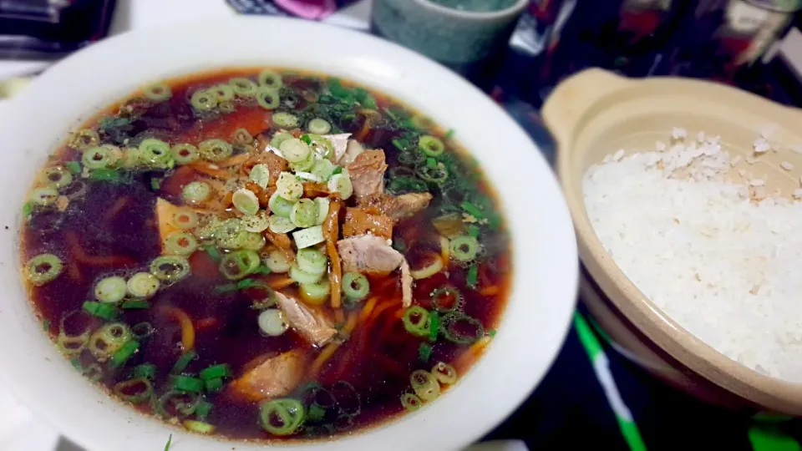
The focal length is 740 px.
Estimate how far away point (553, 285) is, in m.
0.293
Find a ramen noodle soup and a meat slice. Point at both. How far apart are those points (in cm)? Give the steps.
Ramen noodle soup: pixel (264, 255), depth ~ 30.3 cm
Meat slice: pixel (271, 377), depth ~ 27.0 cm
Gap in the image plane ~ 4.4 cm
Depth gap = 30.3 - 27.0 = 3.3 cm
Total distance = sqrt(gap in the image plane**2 + depth gap**2) = sqrt(4.4**2 + 3.3**2) = 5.5 cm
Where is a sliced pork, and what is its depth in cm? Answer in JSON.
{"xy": [307, 320], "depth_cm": 28.3}
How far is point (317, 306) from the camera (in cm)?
29.5
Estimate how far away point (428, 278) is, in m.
0.314
